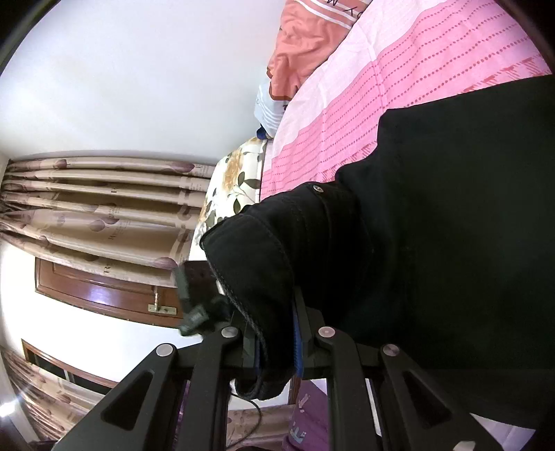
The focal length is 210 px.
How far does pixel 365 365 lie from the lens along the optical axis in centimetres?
6.3

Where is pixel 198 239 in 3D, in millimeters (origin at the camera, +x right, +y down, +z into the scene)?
(-316, 22, 841)

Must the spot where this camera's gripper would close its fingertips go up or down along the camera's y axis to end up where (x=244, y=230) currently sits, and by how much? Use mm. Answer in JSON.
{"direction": "up", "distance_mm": 39}

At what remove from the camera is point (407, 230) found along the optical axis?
13.1 centimetres

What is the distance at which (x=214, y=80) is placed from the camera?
1.849 feet

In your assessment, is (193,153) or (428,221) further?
(193,153)

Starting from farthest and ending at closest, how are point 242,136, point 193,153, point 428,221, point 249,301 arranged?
point 193,153
point 242,136
point 428,221
point 249,301

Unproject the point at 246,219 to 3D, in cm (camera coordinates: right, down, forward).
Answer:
(-1.6, -0.9, 11.8)

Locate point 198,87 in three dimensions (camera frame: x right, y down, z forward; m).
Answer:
(-0.273, -0.519, 0.589)

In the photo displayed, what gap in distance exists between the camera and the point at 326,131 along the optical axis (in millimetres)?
316

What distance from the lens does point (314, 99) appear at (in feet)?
1.21

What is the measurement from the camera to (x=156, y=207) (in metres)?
1.00

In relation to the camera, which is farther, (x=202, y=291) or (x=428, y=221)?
(x=202, y=291)

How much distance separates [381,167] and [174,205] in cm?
107.8

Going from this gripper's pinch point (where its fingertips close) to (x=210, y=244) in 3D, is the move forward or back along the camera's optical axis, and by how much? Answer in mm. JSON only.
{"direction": "back", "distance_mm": 21}

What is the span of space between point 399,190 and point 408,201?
0.01 m

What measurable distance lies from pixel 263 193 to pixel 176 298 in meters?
0.86

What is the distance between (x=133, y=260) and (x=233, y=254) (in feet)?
3.59

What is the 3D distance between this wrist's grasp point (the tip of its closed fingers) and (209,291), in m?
0.23

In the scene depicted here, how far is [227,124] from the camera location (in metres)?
0.81

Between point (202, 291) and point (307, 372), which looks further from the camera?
point (202, 291)

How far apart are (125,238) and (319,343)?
1.21 metres

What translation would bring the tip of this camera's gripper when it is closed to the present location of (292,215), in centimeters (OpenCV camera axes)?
(0.9, -4.8, -0.1)

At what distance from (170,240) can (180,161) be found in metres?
0.45

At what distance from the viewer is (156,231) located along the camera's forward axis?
1042 millimetres

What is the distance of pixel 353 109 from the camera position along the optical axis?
245 mm

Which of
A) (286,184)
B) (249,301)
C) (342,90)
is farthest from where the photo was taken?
(286,184)
